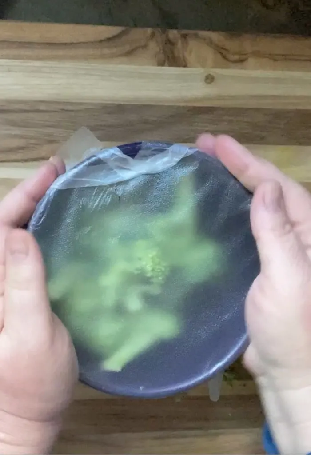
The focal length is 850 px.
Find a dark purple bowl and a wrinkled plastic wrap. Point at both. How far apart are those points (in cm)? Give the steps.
Dark purple bowl: at (201, 320), depth: about 52.6 cm
Wrinkled plastic wrap: at (148, 262), depth: about 53.0 cm
Offset across the image: about 4.9 cm
Depth offset = 53.0 - 52.6 = 0.4 cm
Distance = sqrt(offset across the image^2 + depth offset^2) = sqrt(4.9^2 + 0.4^2) = 4.9 cm
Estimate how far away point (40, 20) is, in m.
0.637
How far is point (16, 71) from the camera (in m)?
0.610
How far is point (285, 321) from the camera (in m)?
0.507
